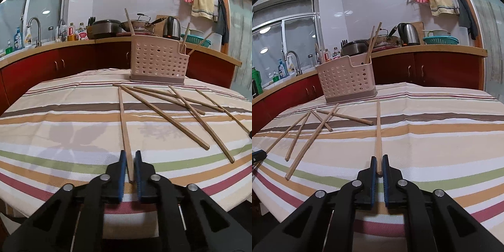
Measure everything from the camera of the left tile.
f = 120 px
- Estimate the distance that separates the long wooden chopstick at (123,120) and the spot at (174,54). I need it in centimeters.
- Going straight from the long wooden chopstick at (123,120) to the spot at (174,54) covers 26.7 centimeters.
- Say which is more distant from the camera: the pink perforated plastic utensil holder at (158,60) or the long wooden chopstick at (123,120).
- Of the pink perforated plastic utensil holder at (158,60) and the long wooden chopstick at (123,120), the camera is farther from the pink perforated plastic utensil holder.
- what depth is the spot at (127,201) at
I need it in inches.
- From where the picture was taken, the spot at (127,201) is about 3.6 inches away.
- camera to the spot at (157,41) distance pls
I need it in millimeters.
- In this image, the depth of the spot at (157,41) is roughly 262 millimeters.
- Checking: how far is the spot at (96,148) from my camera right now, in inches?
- The distance from the camera to the spot at (96,148) is 5.6 inches.
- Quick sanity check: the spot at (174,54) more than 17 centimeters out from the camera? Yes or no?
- Yes
